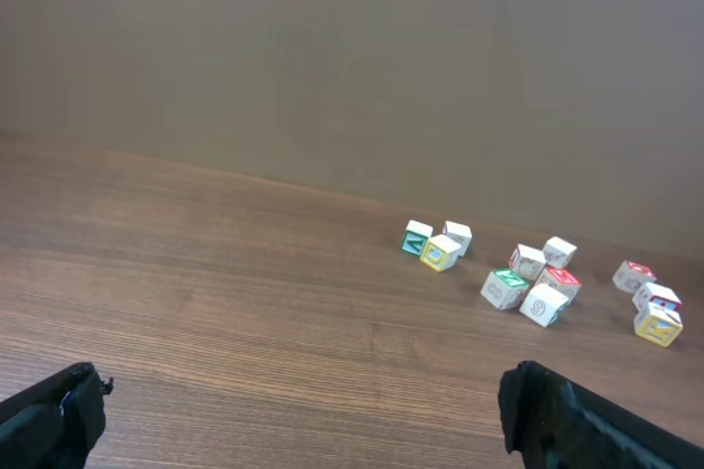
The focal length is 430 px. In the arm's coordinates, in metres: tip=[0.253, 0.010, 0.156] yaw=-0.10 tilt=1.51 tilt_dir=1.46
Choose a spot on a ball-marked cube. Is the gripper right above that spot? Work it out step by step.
Ball-marked cube: at (440, 255)
Spot straight below the gripper: below the picture
Gap right in the picture ~ 0.184 m
Gap up in the picture ~ 0.346 m
Picture right, in the arm's axes = (cos(yaw), sin(yaw)) = (cos(-0.10), sin(-0.10)) = (0.995, -0.100)
Picture up, in the arm's axes = (-sin(yaw), cos(yaw)) = (0.100, 0.995)
Move = gap right * picture right + gap up * picture up = 0.184 * (0.995, -0.100) + 0.346 * (0.100, 0.995) = (0.218, 0.326) m
Goal = tip + move = (0.253, 0.010) + (0.218, 0.326) = (0.471, 0.336) m
Length of the move = sqrt(0.218**2 + 0.326**2) = 0.392 m
Lined up (within 0.02 m)? 0.392 >= 0.02, so no
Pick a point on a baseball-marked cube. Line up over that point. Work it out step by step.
Baseball-marked cube: at (544, 305)
Spot straight below the gripper: below the picture
Gap right in the picture ~ 0.274 m
Gap up in the picture ~ 0.272 m
Picture right, in the arm's axes = (cos(yaw), sin(yaw)) = (cos(-0.10), sin(-0.10)) = (0.995, -0.100)
Picture up, in the arm's axes = (-sin(yaw), cos(yaw)) = (0.100, 0.995)
Move = gap right * picture right + gap up * picture up = 0.274 * (0.995, -0.100) + 0.272 * (0.100, 0.995) = (0.300, 0.243) m
Goal = tip + move = (0.253, 0.010) + (0.300, 0.243) = (0.553, 0.253) m
Length of the move = sqrt(0.300**2 + 0.243**2) = 0.386 m
Lined up already (within 0.02 m)? 0.386 >= 0.02, so no
